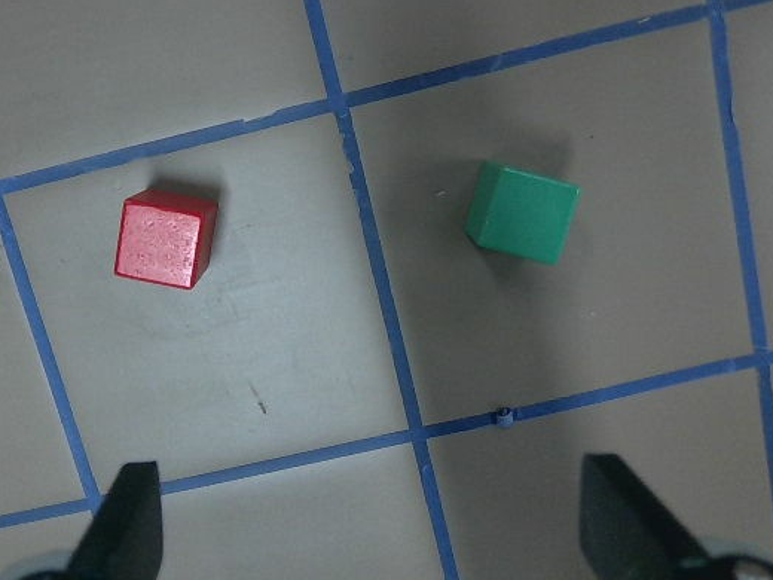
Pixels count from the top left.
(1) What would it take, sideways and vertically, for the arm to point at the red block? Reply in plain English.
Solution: Go 101 millimetres left and 27 millimetres up.
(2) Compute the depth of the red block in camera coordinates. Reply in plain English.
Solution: Roughly 411 millimetres.
